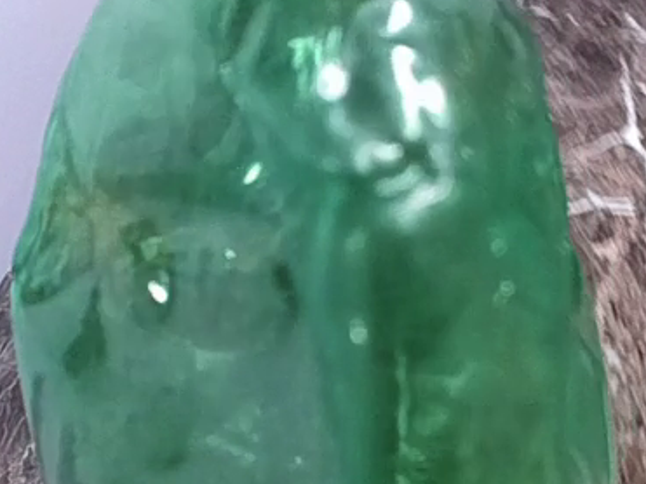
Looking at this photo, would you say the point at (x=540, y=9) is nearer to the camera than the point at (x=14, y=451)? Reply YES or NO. NO
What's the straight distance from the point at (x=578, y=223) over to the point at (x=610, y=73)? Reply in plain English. approx 16.3 centimeters
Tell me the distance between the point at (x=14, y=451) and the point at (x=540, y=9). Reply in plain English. Roughly 60.4 centimeters in a straight line.
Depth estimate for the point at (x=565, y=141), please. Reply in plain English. The depth is 39.4 centimeters.
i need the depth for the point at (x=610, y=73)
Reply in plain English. 42.4 centimeters, roughly.
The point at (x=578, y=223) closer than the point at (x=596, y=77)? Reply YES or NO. YES
